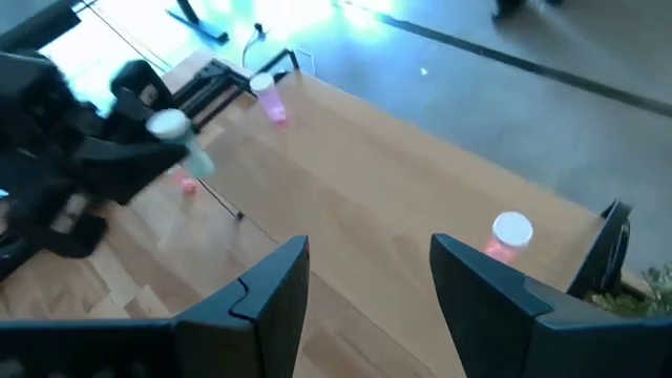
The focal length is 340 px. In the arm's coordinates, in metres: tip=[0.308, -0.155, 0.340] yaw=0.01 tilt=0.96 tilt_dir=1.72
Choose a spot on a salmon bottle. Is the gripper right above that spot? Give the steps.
Salmon bottle: pixel (508, 233)
Spot straight below the gripper: (407, 348)
Error right in the image ≈ 0.083 m
Error up in the image ≈ 0.064 m
Image right, in the arm's axes = (cos(yaw), sin(yaw)) = (cos(0.01), sin(0.01)) = (1.000, 0.010)
Image up, in the arm's axes = (-sin(yaw), cos(yaw)) = (-0.010, 1.000)
Move = error right * image right + error up * image up = 0.083 * (1.000, 0.010) + 0.064 * (-0.010, 1.000) = (0.082, 0.065) m
Target = tip + move = (0.308, -0.155) + (0.082, 0.065) = (0.390, -0.090) m
Distance to move = sqrt(0.082^2 + 0.065^2) = 0.105 m
Lined up (within 0.02 m)? 0.105 >= 0.02, so no
